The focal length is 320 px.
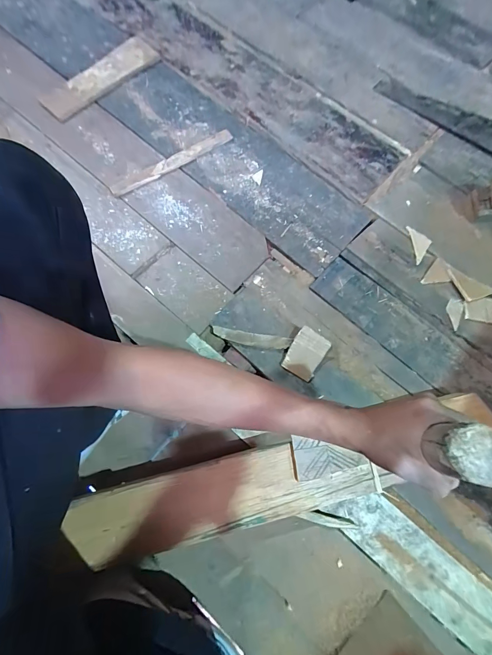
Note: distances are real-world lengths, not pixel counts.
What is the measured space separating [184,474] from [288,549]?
21.2 centimetres

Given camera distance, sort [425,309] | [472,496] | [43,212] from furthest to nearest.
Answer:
[425,309]
[472,496]
[43,212]

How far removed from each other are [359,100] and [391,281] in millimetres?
486

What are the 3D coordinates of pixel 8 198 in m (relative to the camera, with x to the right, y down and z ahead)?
(-0.163, -0.089, 0.221)

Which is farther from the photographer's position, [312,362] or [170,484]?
[312,362]

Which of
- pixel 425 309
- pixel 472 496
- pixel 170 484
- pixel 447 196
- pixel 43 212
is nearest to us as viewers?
pixel 43 212

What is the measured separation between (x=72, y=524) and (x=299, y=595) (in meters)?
0.357

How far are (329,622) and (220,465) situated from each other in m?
0.289

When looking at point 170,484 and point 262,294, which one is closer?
point 170,484

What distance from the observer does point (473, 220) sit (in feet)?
2.186

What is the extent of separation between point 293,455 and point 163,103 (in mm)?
803

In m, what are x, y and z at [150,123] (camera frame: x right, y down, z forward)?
(-0.218, -0.465, 0.733)

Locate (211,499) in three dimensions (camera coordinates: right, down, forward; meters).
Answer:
(-0.050, 0.249, 0.464)

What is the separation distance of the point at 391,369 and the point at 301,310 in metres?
0.199

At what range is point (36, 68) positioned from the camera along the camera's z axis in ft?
2.516

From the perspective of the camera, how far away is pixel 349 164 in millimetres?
699

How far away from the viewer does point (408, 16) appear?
0.836 m

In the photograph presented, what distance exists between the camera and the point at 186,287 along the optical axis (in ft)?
2.071

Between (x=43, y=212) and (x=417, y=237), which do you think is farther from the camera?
(x=417, y=237)

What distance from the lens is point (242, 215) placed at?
67.7 cm

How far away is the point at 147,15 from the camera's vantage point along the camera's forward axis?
87.8 centimetres

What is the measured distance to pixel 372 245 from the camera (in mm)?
665

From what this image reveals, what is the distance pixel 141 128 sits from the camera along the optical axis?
719 mm
